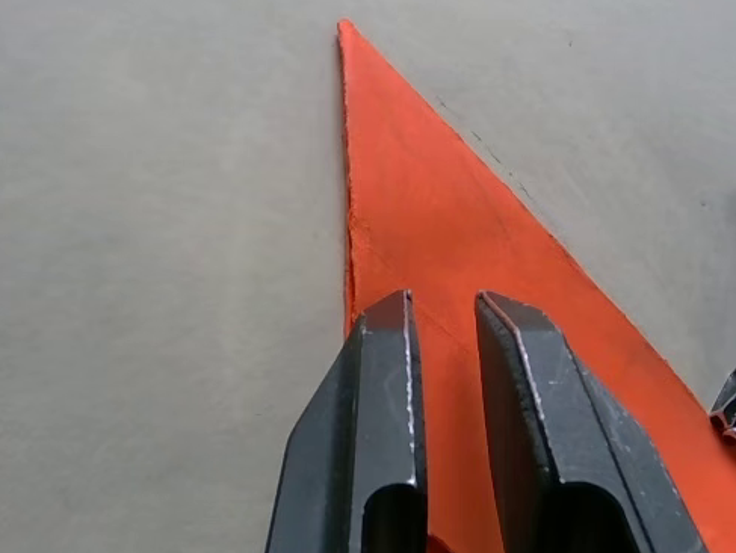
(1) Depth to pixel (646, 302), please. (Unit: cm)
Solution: 14.1 cm.
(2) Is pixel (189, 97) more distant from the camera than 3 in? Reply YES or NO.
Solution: YES.
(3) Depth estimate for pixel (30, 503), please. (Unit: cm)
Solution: 7.8 cm.
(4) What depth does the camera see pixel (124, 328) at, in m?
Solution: 0.091 m.
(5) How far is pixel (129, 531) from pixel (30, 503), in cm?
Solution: 1.3 cm.
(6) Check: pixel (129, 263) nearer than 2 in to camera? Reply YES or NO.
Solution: NO.
